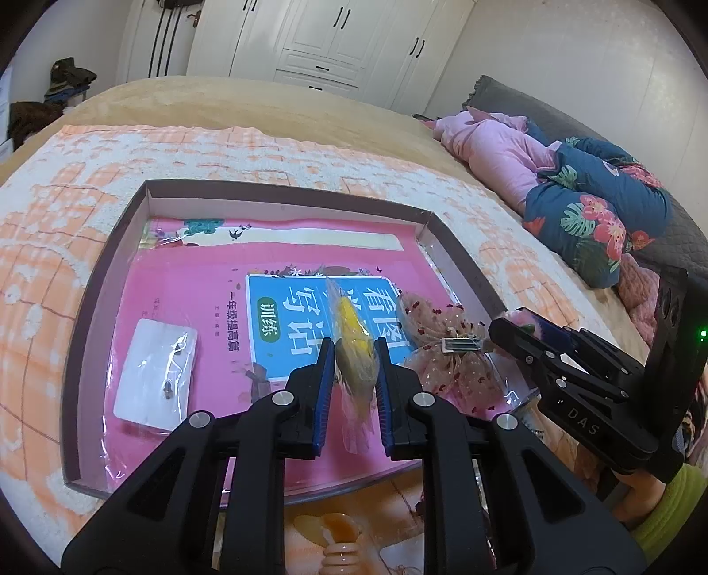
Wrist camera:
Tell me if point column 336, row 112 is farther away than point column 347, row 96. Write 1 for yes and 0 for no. 0
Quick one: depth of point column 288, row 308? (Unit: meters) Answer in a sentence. The camera is 0.18 metres from point column 288, row 308.
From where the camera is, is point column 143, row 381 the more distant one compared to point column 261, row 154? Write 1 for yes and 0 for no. 0
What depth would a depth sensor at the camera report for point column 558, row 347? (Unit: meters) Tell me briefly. 0.15 metres, roughly.
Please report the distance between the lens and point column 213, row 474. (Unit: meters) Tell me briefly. Approximately 0.05 metres.
